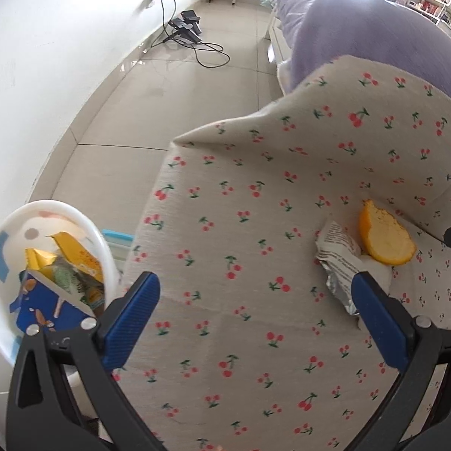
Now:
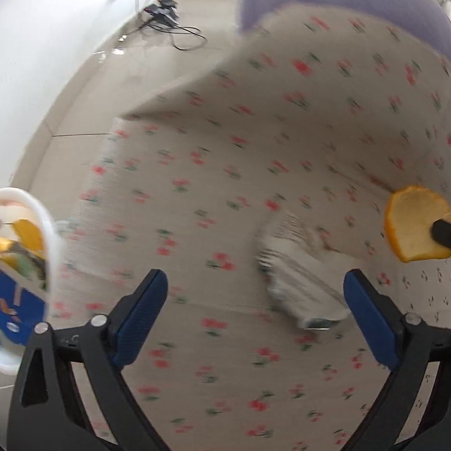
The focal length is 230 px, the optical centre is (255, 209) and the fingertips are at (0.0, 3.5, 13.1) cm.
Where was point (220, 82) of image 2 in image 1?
[281, 124]
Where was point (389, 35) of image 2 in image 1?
[423, 91]
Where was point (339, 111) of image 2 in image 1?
[379, 157]
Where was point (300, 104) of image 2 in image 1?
[348, 149]
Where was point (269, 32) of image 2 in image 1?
[326, 82]
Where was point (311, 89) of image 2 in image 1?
[358, 137]
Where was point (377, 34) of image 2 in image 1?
[414, 90]
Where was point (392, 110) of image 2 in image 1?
[422, 158]
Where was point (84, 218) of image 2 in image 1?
[146, 240]
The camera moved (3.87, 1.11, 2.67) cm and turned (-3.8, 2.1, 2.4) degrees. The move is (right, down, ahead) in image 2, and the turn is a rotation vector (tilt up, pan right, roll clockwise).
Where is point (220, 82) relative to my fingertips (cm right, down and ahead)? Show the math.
Match in image 1: (281, 124)
Lens distortion: too large to triangulate
Estimated depth ≈ 15.1 cm
Right of the camera ≈ -2.6 cm
Down from the camera ≈ -9.4 cm
From the fingertips = (right, down, depth) − fingertips = (-2.6, -9.4, 15.1) − (0.0, 3.5, 13.1) = (-2.6, -12.9, 2.0) cm
Is that point where the fingertips would close? no
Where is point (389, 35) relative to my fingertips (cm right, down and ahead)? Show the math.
Match in image 1: (423, 91)
Lens distortion: too large to triangulate
Estimated depth ≈ 11.3 cm
Right of the camera ≈ 10.1 cm
Down from the camera ≈ -13.2 cm
From the fingertips = (right, down, depth) − fingertips = (10.1, -13.2, 11.3) − (0.0, 3.5, 13.1) = (10.1, -16.7, -1.8) cm
Is that point where the fingertips would close? no
